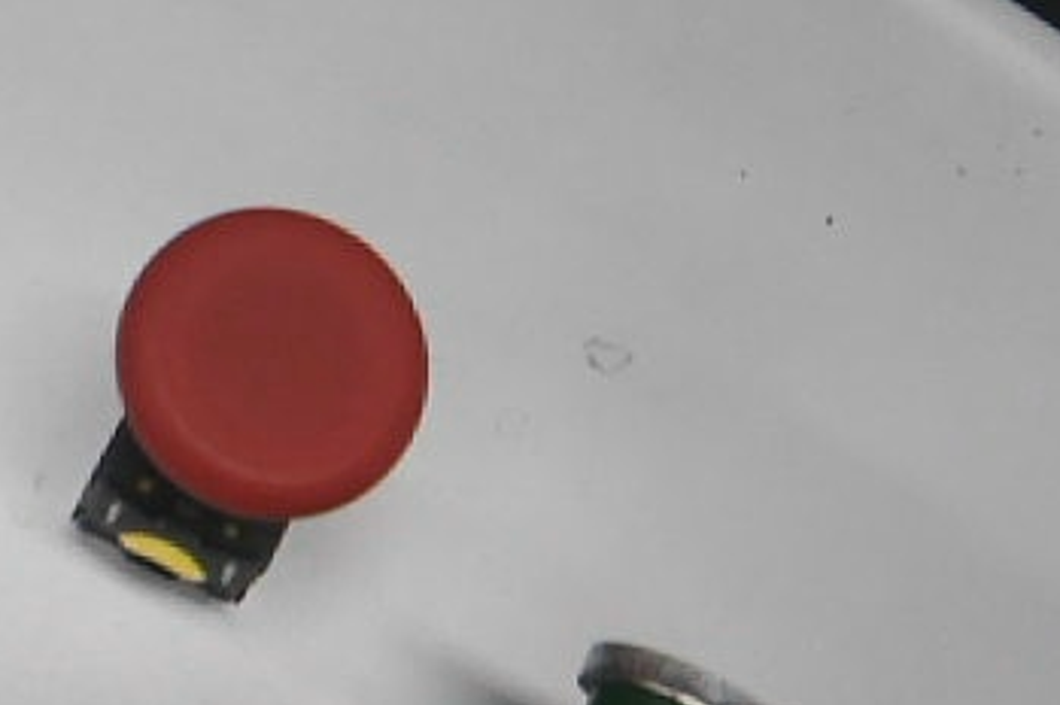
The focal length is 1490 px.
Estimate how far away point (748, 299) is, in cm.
28.5
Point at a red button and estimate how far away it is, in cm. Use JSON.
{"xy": [274, 341], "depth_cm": 18.1}
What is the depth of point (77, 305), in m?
0.25
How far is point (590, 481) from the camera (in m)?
0.27
